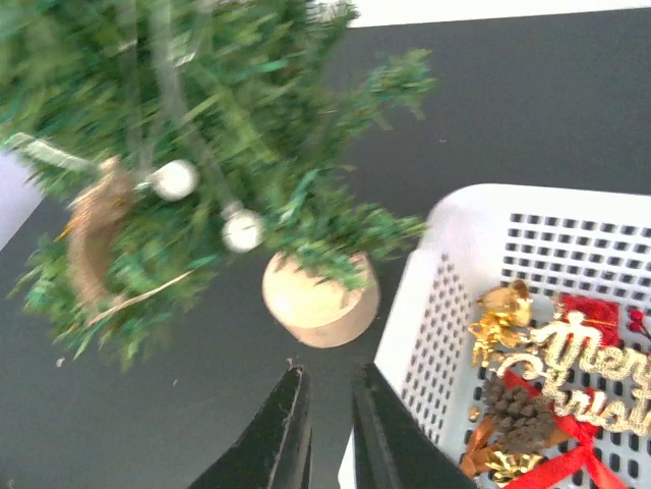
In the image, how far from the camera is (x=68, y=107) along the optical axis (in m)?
0.132

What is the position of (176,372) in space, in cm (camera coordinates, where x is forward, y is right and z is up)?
(38.6, -14.1, -12.3)

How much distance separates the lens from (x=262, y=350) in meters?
0.370

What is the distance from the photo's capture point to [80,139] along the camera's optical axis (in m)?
0.141

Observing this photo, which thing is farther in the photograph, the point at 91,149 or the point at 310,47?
the point at 310,47

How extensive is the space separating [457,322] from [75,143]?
264 millimetres

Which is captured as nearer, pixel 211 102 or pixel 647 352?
pixel 211 102

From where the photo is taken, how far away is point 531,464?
255 mm

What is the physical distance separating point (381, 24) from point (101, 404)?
0.620m

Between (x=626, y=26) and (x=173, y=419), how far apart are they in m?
0.640

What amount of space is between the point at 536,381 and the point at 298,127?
0.243 meters

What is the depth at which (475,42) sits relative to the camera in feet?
1.689

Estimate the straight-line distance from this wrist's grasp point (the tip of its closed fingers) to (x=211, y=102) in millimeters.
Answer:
94

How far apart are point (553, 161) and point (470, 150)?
80 millimetres

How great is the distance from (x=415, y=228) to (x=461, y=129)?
0.331 meters

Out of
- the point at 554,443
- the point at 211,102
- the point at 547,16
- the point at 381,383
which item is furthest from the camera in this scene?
the point at 547,16

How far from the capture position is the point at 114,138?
0.146m

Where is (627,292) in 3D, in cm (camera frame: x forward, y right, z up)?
(26.8, 20.8, -3.2)

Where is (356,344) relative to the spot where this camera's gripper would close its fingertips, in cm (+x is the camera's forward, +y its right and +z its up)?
(25.0, 2.8, -5.3)

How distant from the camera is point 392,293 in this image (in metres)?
0.362

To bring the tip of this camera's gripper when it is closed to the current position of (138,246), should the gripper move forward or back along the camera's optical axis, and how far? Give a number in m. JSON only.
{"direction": "forward", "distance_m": 0.035}

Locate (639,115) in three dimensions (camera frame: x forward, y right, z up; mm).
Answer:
(383, 310, 127)

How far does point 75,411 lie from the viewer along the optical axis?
397mm

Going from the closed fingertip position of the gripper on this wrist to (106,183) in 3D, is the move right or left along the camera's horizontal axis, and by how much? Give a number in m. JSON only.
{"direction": "left", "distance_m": 0.075}

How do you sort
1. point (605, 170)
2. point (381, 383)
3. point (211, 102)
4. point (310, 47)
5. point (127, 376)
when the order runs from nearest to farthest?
point (381, 383), point (211, 102), point (310, 47), point (605, 170), point (127, 376)

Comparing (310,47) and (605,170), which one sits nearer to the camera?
(310,47)

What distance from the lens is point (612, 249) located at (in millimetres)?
251
